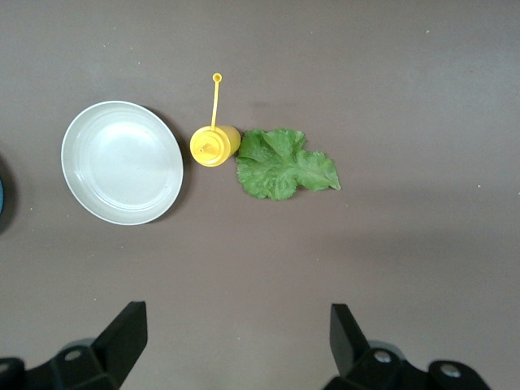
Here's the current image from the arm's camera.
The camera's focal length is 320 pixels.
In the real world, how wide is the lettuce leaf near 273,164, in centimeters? Close to 10.4 cm.
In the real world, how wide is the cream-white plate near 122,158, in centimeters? Close to 19.9 cm.
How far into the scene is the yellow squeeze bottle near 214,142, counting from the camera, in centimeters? It's roughly 35.3 cm from the lens.
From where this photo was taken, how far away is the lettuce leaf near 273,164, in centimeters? Its depth is about 49.6 cm.
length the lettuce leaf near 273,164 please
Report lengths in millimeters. Roughly 150 mm.
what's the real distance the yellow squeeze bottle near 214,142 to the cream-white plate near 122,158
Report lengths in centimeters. Somewhere around 23.7 cm.
